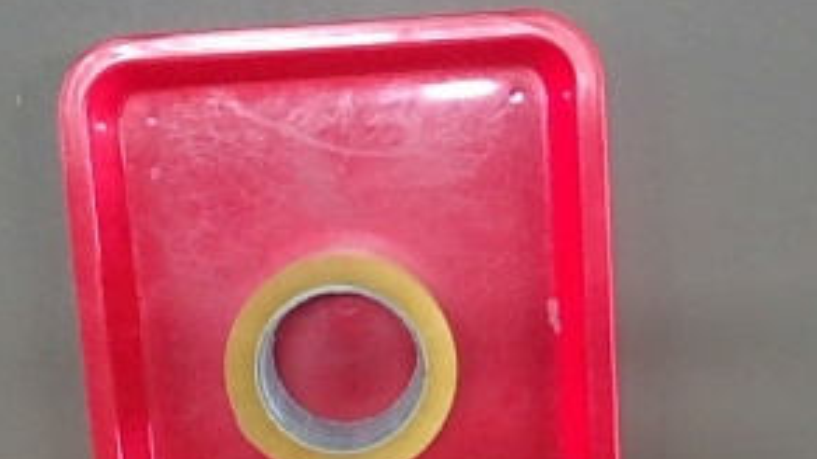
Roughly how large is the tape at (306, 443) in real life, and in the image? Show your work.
Real size ≈ 11.5 cm
Opposite edges: (260, 450), (424, 286)
Apparent size = √((424 − 260)² + (450 − 286)²) = 232 px
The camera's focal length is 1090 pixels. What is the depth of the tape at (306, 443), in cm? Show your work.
Distance from the camera = focal length × real size ÷ apparent size = 1090 × 11.5 ÷ 232 = 54.0 cm
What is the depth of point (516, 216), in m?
0.569
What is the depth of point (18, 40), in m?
0.554
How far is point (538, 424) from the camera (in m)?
0.584
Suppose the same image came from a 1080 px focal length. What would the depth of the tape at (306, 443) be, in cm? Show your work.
Distance from the camera = focal length × real size ÷ apparent size = 1080 × 11.5 ÷ 232 = 53.5 cm
